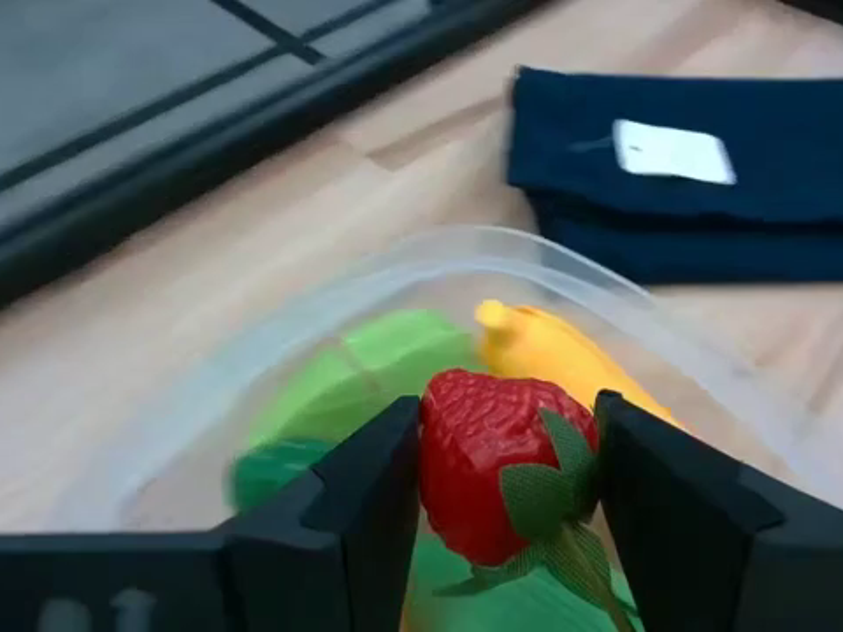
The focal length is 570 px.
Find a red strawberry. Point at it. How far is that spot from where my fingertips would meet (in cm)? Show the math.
Where the fingertips would meet: at (504, 421), depth ≈ 11.0 cm
Red strawberry: at (483, 427), depth ≈ 9.3 cm
Forward = object depth - fingertip depth = 9.3 - 11.0 = -1.7 cm
Right of the fingertips ≈ -0.5 cm
Down from the fingertips ≈ -0.2 cm
Total distance = √(forward² + right² + down²) = √((-1.7)² + (-0.5)² + (-0.2)²) = 1.8 cm
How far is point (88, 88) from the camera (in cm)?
166.9
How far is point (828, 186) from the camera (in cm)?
25.1
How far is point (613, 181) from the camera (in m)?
0.243
